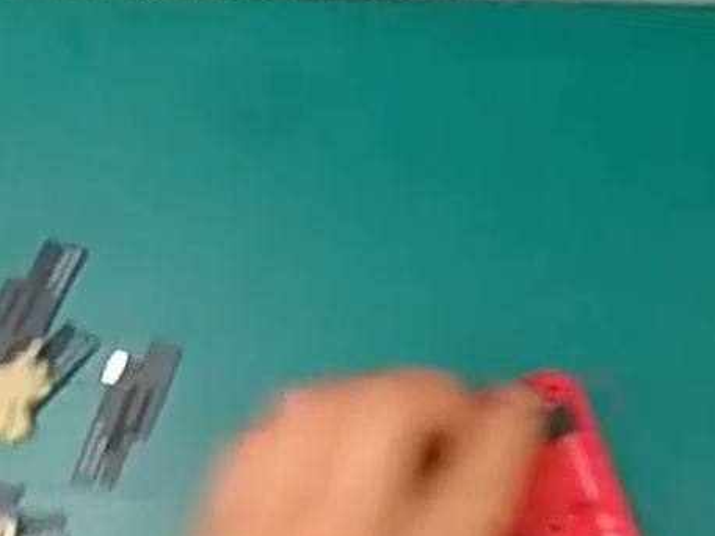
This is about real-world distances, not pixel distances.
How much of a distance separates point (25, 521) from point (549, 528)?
0.447 feet

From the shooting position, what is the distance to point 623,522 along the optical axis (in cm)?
31.0

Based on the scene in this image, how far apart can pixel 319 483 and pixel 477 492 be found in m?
0.04

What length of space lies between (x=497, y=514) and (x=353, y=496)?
35 millimetres

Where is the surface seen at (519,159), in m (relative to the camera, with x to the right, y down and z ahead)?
(0.066, -0.044, 0.501)

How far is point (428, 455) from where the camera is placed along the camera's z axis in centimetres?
28.8

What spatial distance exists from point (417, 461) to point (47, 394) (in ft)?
0.37

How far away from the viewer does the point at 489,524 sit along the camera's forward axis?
11.27 inches

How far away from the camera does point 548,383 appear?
1.069 ft

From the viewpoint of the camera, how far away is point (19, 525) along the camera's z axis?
33.6cm

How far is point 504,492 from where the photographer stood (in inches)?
11.50

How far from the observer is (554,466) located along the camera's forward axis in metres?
0.32

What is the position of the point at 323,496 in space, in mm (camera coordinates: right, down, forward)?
(-7, 50, 276)

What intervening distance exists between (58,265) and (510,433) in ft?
0.45

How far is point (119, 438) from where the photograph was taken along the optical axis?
13.41 inches

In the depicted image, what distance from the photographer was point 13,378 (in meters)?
0.34

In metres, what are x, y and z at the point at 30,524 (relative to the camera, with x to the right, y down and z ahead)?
(-0.085, 0.067, 0.337)
